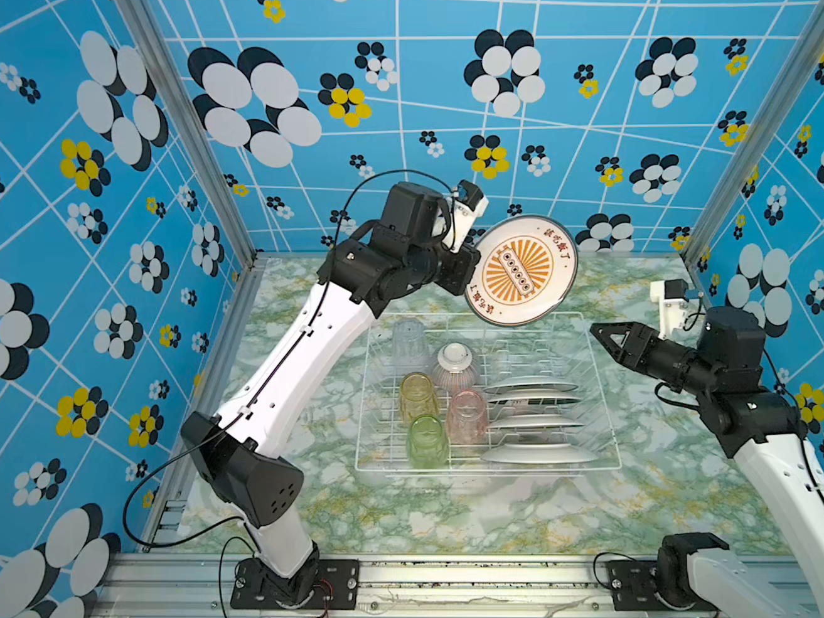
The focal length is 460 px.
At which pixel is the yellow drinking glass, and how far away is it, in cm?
(417, 392), 93.6 cm
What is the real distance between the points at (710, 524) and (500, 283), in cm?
56.6
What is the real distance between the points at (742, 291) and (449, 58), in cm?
82.6
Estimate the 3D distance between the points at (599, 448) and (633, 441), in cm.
6.9
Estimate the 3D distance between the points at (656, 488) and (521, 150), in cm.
73.8
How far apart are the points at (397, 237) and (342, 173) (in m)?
0.619
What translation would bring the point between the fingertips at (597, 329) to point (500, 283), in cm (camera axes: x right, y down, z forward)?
-15.3, -7.4, 2.4
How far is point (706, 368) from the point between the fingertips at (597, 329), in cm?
17.5
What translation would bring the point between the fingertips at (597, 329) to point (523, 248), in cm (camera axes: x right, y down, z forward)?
-12.0, -13.0, 0.2
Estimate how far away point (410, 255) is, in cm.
57.3
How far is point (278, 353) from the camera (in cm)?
46.6
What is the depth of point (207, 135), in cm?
99.9
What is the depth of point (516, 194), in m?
1.130
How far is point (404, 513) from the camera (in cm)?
82.7
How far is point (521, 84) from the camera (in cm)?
92.4
